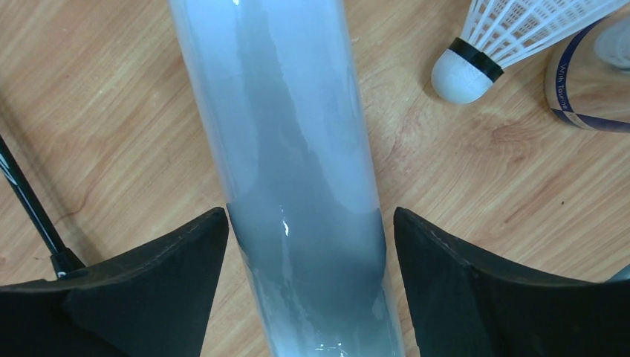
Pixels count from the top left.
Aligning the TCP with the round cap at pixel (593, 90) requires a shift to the right.
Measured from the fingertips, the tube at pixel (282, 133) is 0.05 m away.
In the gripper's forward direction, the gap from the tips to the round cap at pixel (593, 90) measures 0.03 m.
